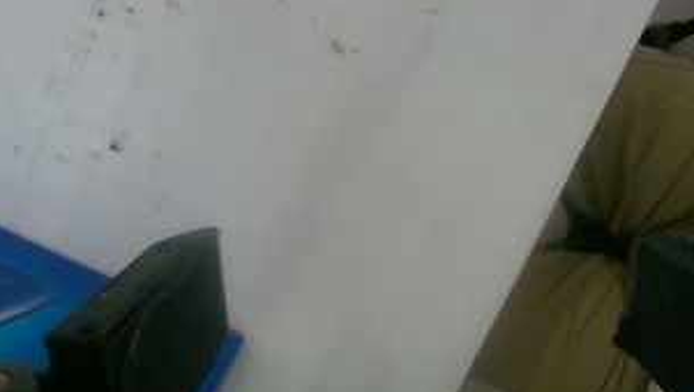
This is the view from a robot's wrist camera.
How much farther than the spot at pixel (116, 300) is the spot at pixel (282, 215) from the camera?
approx. 236 mm
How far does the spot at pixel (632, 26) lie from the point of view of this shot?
approx. 299 mm
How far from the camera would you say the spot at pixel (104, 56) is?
approx. 301 mm
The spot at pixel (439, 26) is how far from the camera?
approx. 299 mm
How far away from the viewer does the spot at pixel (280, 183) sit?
approx. 307 mm
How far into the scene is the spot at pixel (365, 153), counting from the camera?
approx. 306 mm
